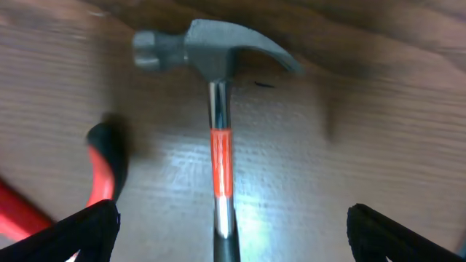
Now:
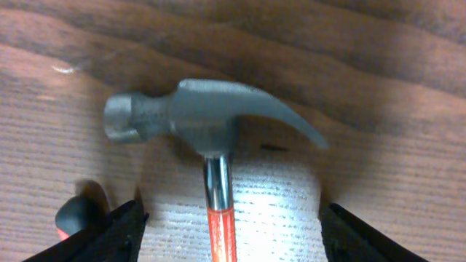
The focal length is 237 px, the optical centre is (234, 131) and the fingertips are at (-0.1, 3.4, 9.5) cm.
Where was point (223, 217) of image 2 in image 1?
[222, 136]
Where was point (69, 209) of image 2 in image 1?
[97, 131]
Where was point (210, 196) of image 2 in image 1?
[213, 117]
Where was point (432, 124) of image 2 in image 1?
[390, 69]
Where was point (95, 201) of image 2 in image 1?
[115, 130]
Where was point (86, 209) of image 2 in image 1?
[109, 135]
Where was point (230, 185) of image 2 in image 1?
[228, 111]
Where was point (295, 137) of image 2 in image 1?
[281, 75]
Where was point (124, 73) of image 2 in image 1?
[144, 18]
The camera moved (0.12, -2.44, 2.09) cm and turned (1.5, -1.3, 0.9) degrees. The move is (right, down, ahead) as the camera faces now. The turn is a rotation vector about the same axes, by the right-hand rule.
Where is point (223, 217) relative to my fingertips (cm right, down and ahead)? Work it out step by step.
In image 1: (222, 136)
Lens distortion: small
Without the rotation = (222, 136) rotated by (-1.5, 1.3, -0.9) degrees = (228, 142)
Shift in y = 142 - 217 = -75 px
Pixels from centre = 142 - 131 = 11 px
Depth = (focal length * move down - pixels from centre * move ahead) / shift = (237 * (-2.44) - 11 * 2.09) / (-75) = (-578.28 - 22.99) / (-75) = -601.27 / (-75) = 8.0 cm
Right of the camera = (x - centre x) * depth / focal length = (223 - 234) * 8.0 / 237 = -0.4 cm
Down from the camera = (y - centre y) * depth / focal length = (217 - 131) * 8.0 / 237 = 2.9 cm
From the fingertips = (right, down, depth) - fingertips = (-0.4, 2.9, 8.0) - (-0.1, 3.4, 9.5) = (-0.3, -0.5, -1.5) cm
Between the fingers? maybe
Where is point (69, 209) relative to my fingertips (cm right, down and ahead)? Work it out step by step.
In image 1: (97, 131)
Lens distortion: small
Without the rotation = (97, 131) rotated by (-1.5, 1.3, -0.9) degrees = (104, 139)
Shift in y = 139 - 209 = -70 px
Pixels from centre = 139 - 131 = 8 px
Depth = (focal length * move down - pixels from centre * move ahead) / shift = (237 * (-2.44) - 8 * 2.09) / (-70) = (-578.28 - 16.72) / (-70) = -595 / (-70) = 8.5 cm
Right of the camera = (x - centre x) * depth / focal length = (69 - 234) * 8.5 / 237 = -5.9 cm
Down from the camera = (y - centre y) * depth / focal length = (209 - 131) * 8.5 / 237 = 2.8 cm
From the fingertips = (right, down, depth) - fingertips = (-5.9, 2.8, 8.5) - (-0.1, 3.4, 9.5) = (-5.8, -0.6, -1.0) cm
Between the fingers? no
